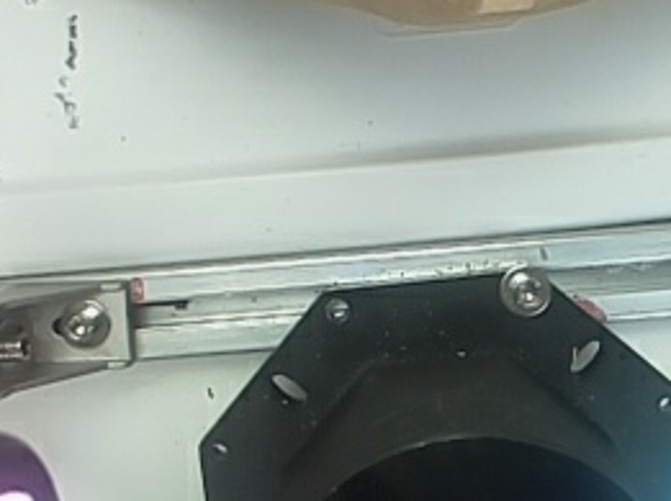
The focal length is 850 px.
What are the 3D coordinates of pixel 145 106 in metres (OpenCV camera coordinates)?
(-0.065, -0.049, 0.287)

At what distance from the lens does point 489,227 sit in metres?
0.283

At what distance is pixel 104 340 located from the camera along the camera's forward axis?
0.299 meters

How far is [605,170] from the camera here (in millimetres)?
278

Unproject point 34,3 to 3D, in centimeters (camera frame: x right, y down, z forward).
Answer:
(-10.4, -8.4, 28.7)

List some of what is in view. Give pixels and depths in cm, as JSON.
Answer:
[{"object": "metal rail", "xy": [654, 294], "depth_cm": 28.8}]

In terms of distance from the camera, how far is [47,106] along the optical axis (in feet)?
0.950

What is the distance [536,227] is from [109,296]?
0.483 ft

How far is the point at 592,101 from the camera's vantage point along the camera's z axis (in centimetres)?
27.6

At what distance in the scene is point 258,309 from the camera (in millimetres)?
295

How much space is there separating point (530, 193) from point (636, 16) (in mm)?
68

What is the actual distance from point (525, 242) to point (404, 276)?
0.042 metres

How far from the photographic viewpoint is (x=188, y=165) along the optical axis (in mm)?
288

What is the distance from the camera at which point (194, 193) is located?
0.289 metres

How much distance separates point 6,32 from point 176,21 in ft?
0.197
